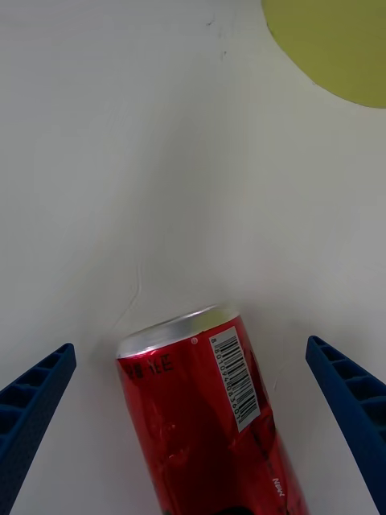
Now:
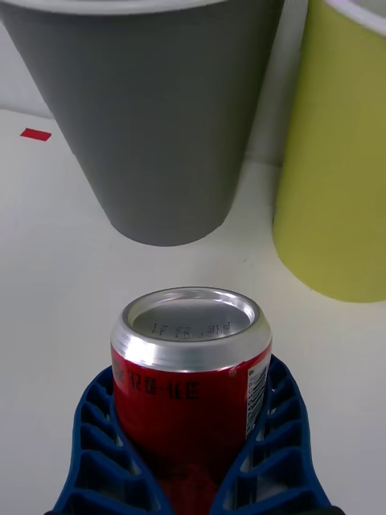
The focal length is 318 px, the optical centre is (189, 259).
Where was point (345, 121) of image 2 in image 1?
out of view
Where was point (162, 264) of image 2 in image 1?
[54, 25]
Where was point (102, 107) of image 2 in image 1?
out of view
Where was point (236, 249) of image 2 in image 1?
[193, 5]
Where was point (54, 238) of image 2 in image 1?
out of view
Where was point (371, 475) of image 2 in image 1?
[370, 354]
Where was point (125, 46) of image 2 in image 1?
out of view
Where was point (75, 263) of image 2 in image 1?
out of view
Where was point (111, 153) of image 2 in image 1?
out of view
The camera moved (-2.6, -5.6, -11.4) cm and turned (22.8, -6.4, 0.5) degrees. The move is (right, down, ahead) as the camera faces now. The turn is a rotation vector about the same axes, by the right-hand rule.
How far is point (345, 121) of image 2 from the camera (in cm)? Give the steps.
Match in image 1: out of view, so can't triangulate
Estimated depth ~ 17.4 cm
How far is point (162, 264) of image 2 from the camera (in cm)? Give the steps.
Match in image 1: (54, 25)
Lens distortion: too large to triangulate
Estimated depth ~ 33.4 cm
